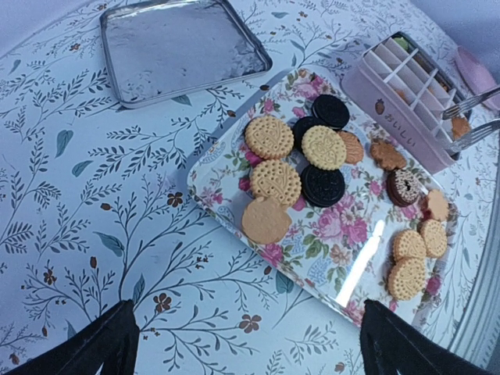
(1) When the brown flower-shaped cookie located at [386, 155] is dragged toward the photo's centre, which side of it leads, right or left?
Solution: left
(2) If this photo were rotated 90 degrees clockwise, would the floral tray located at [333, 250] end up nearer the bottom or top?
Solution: bottom
